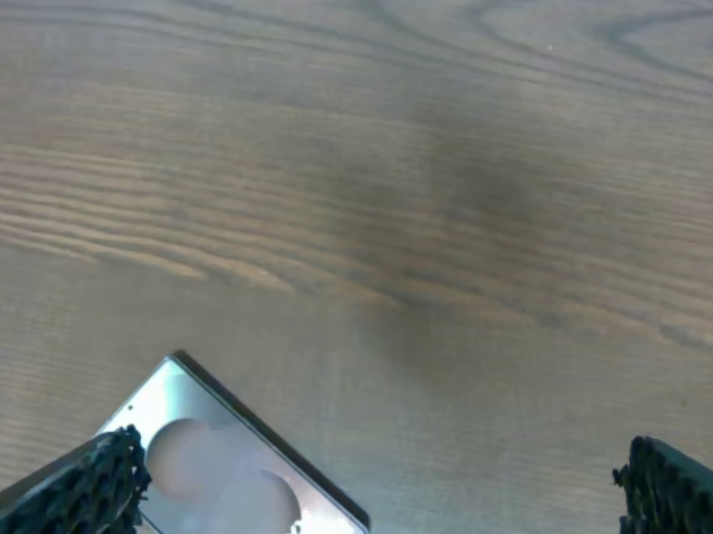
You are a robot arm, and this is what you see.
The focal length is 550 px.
> Before grasping the bronze-grey rectangular phone slab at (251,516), should you move the gripper right?
no
> Compute the distance along the gripper's forward axis from the finger tips to the bronze-grey rectangular phone slab.
146 mm
